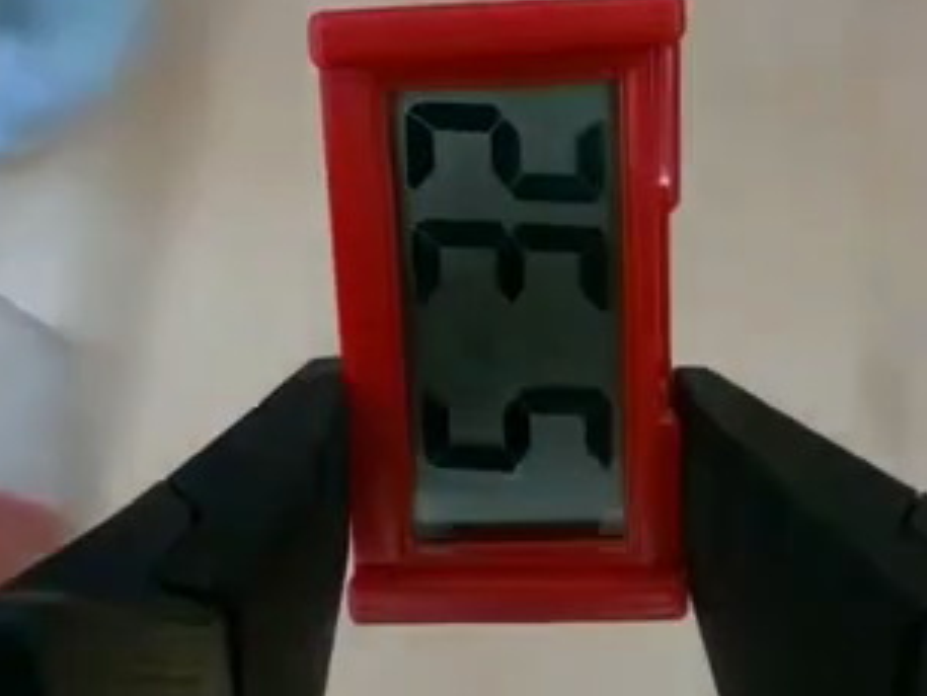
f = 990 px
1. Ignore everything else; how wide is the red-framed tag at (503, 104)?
Approximately 1.2 in.
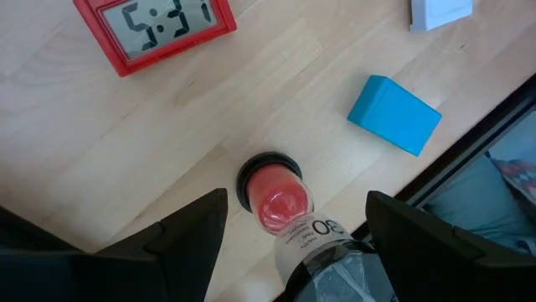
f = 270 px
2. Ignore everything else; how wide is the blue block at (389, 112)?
Approximately 1.3 in.
